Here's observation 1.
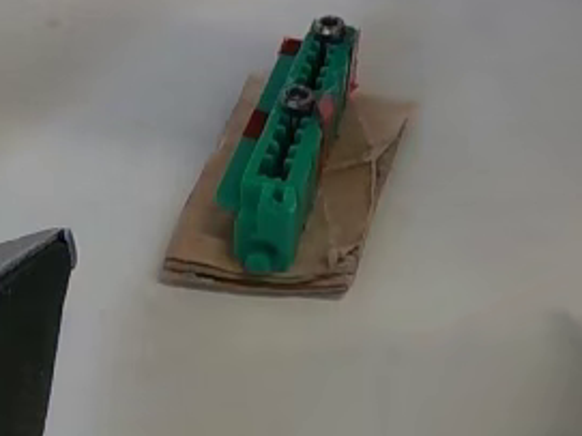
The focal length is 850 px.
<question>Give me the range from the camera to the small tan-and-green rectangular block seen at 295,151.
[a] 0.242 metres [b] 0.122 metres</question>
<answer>b</answer>
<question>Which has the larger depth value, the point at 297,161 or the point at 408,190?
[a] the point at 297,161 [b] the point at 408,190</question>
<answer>b</answer>
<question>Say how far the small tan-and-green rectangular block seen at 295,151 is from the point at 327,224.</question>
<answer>0.013 metres.</answer>
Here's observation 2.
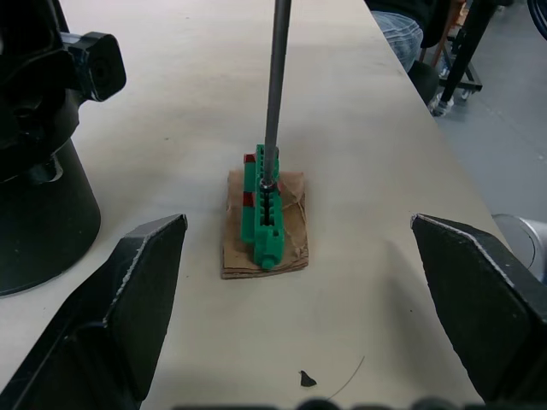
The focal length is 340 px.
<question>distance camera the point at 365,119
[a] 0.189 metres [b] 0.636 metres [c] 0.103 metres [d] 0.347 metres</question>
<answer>a</answer>
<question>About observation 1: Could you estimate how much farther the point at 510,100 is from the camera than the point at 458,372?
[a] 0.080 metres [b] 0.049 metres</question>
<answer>b</answer>
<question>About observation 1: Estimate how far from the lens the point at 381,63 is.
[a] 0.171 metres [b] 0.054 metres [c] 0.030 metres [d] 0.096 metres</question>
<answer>a</answer>
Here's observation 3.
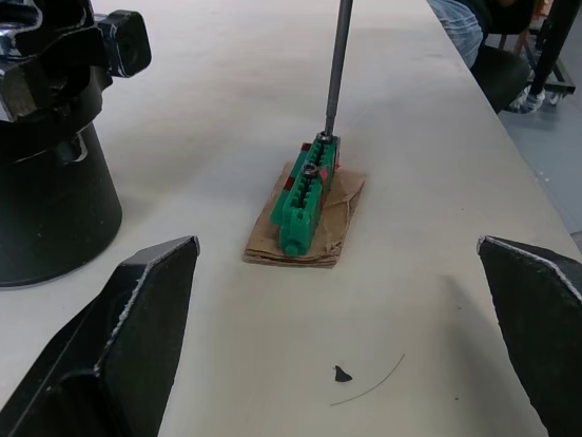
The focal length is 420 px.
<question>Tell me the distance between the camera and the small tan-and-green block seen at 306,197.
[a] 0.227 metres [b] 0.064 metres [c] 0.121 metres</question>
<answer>c</answer>
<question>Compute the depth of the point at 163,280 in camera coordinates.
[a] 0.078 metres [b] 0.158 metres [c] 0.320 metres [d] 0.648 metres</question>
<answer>a</answer>
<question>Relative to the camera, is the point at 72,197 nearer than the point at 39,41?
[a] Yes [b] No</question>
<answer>b</answer>
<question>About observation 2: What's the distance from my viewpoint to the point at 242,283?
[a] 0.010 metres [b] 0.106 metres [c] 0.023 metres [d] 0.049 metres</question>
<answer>b</answer>
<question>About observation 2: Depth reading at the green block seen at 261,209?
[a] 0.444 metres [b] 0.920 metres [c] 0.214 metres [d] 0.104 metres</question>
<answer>d</answer>
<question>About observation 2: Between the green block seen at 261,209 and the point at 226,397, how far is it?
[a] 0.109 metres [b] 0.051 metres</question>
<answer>b</answer>
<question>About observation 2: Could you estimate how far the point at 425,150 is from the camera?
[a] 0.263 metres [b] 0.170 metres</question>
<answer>b</answer>
